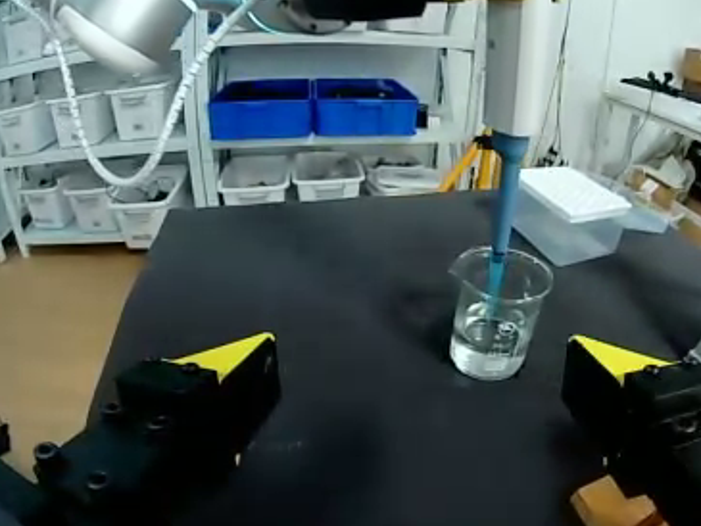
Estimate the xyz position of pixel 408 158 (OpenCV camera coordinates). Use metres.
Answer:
(0.310, -0.572, 2.150)

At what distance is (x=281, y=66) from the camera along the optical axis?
1894 millimetres

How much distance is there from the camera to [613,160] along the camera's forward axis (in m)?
2.378

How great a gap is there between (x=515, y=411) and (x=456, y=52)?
2.043 metres

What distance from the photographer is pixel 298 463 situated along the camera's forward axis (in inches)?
8.96

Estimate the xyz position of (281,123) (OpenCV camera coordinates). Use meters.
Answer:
(-0.281, -0.527, 1.493)

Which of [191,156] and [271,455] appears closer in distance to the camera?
[271,455]

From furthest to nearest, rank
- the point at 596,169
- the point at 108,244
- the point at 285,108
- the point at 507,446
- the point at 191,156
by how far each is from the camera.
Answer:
the point at 596,169, the point at 108,244, the point at 191,156, the point at 285,108, the point at 507,446

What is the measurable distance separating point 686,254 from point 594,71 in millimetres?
2416

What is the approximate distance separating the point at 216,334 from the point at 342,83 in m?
1.861

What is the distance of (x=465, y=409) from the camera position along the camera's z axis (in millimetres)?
259

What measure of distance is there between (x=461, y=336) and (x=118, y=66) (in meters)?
0.342

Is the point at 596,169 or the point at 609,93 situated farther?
the point at 596,169

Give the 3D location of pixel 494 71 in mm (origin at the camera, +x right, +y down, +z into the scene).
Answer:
(70, -94, 175)

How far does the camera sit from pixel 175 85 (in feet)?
5.106

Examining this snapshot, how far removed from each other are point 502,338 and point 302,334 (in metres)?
0.157

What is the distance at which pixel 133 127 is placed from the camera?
1499 mm

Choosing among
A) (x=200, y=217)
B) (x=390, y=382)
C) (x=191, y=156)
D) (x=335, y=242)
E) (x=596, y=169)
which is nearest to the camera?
(x=390, y=382)

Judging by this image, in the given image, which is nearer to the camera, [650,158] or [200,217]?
[200,217]

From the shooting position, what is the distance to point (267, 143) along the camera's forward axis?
155.1 cm

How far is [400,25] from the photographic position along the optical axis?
1360 millimetres

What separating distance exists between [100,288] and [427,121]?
5.417 feet

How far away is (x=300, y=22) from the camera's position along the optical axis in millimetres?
283
